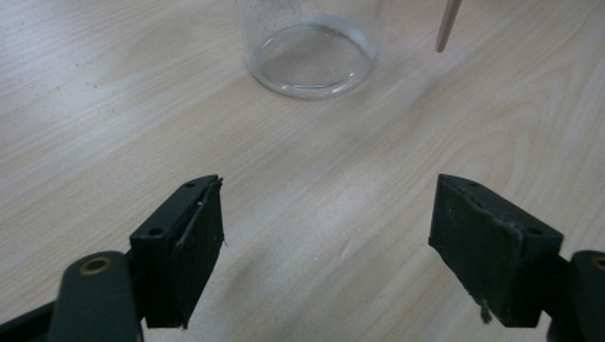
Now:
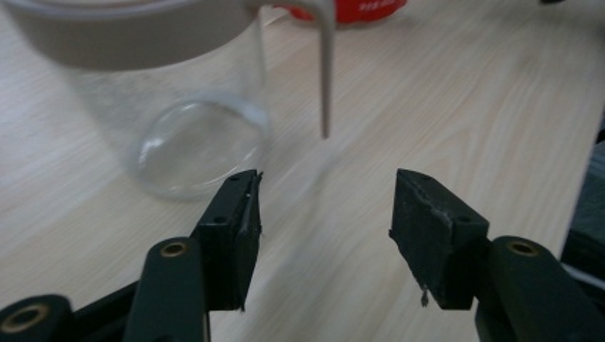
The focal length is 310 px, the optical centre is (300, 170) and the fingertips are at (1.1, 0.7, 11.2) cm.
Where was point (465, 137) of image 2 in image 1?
[569, 71]
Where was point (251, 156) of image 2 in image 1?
[355, 74]
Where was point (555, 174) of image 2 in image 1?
out of view
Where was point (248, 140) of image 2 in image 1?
[355, 58]
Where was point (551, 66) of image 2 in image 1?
out of view
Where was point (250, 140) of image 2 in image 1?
[356, 59]
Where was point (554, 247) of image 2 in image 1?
out of view
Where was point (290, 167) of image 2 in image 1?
[395, 83]
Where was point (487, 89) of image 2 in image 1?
[592, 31]
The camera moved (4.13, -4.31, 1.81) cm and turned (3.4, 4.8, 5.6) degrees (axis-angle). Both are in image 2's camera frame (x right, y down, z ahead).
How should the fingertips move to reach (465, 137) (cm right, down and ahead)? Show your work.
Same point in image 1: (569, 71)
Lens distortion: small
With the camera's turn undone = (569, 71) rotated by (-3.4, -4.8, -5.6) degrees = (513, 74)
Parallax in y = 74 - 137 = -63 px
Pixels from centre = 74 - 170 = -96 px
Depth = (focal length · move down - pixels from centre · move ahead) / parallax = (310 · (-4.31) - (-96) · 1.81) / (-63) = (-1336.1 - (-173.76)) / (-63) = -1162.34 / (-63) = 18.4 cm
Right of the camera = (x - centre x) · depth / focal length = (465 - 300) · 18.4 / 310 = 9.8 cm
Down from the camera = (y - centre y) · depth / focal length = (137 - 170) · 18.4 / 310 = -2.0 cm
From the fingertips = (right, down, depth) - fingertips = (9.8, -2.0, 18.4) - (1.1, 0.7, 11.2) = (8.7, -2.7, 7.2) cm
Between the fingers? no
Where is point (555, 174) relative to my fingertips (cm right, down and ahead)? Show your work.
Same point in image 1: out of view, so can't triangulate
Depth by eye ≈ 16.7 cm
Right of the camera ≈ 13.9 cm
Down from the camera ≈ 0.2 cm
From the fingertips = (right, down, depth) - fingertips = (13.9, 0.2, 16.7) - (1.1, 0.7, 11.2) = (12.8, -0.5, 5.5) cm
Between the fingers? no
